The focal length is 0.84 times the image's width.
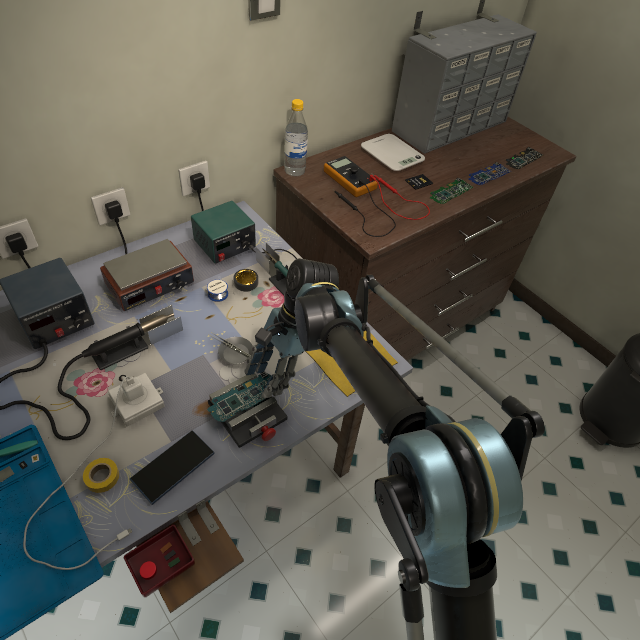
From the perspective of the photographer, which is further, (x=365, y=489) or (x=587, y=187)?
(x=587, y=187)

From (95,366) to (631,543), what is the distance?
1.703 metres

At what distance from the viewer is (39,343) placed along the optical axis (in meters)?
1.205

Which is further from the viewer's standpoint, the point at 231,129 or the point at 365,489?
the point at 365,489

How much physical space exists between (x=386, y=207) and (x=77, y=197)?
80.5 cm

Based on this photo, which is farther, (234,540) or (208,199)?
(234,540)

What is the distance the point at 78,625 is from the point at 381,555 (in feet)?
2.869

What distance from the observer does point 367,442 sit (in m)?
1.910

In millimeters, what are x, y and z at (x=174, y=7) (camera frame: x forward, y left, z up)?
(1160, 312, 669)

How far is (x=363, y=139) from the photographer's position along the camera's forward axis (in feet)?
5.782

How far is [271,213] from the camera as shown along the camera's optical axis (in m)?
1.756

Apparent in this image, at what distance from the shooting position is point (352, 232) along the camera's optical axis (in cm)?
144.8

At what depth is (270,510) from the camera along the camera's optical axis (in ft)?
5.666

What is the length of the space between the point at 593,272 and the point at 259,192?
1328mm

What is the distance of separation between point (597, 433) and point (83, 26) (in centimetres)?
197.5

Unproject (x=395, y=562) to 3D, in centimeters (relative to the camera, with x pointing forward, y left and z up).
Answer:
(164.8, -23.0, -73.8)

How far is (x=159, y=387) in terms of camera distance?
3.865 ft

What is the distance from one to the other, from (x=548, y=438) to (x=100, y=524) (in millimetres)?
1579

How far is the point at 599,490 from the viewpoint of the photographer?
1850mm

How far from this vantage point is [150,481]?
40.62 inches

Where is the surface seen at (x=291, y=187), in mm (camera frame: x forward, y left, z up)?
(1575, 83, 385)

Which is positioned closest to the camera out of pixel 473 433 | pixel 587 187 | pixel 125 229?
pixel 473 433

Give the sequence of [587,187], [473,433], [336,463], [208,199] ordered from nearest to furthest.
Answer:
[473,433]
[208,199]
[336,463]
[587,187]
